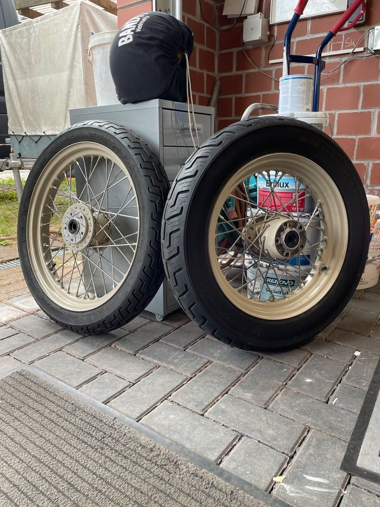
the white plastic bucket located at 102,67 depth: 1.8m.
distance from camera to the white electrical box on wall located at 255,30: 2.1m.
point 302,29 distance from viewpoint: 2.1m.
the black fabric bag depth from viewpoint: 1.6m.
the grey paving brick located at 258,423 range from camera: 1.3m.
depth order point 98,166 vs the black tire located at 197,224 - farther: Point 98,166.
